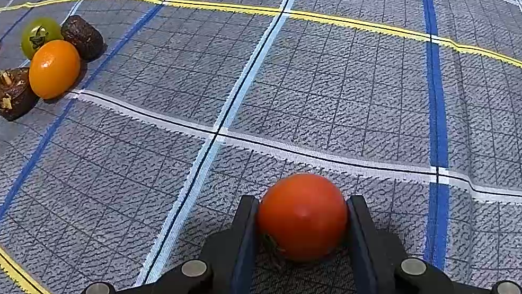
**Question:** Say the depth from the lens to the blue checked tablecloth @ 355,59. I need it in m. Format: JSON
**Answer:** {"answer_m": 0.187}

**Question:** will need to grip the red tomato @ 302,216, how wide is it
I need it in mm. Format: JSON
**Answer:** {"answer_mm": 29}

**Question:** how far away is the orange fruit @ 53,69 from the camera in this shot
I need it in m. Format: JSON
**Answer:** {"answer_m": 0.157}

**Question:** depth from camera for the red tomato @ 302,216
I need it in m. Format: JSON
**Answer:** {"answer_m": 0.099}

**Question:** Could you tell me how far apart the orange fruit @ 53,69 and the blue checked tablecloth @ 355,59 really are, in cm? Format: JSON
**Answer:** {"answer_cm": 18.7}

